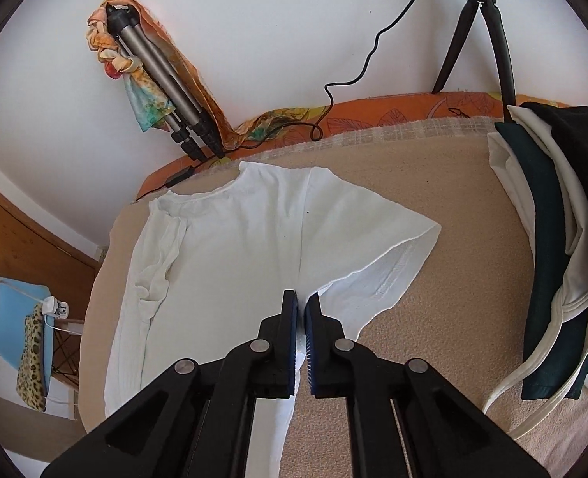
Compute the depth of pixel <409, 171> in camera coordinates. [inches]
7.6 inches, roughly.

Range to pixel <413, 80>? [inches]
It's roughly 9.0 inches from the lens.

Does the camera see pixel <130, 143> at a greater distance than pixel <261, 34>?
yep

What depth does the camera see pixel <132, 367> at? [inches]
Close to 8.2 inches.

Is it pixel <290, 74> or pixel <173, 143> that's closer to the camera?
Pixel <290, 74> is nearer.

